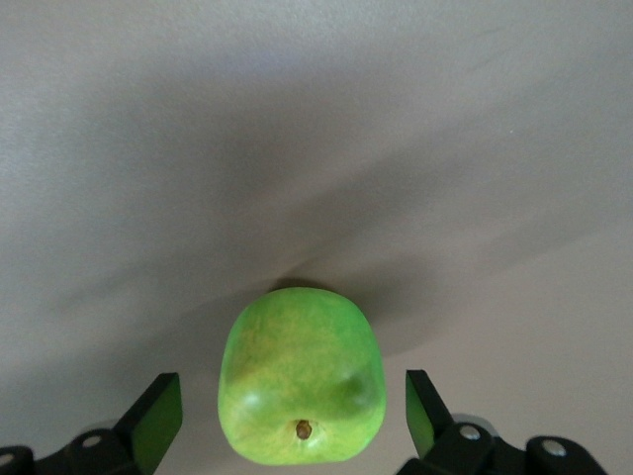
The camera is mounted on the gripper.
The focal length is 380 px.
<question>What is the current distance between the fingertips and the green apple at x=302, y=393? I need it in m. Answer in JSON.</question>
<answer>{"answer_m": 0.013}</answer>
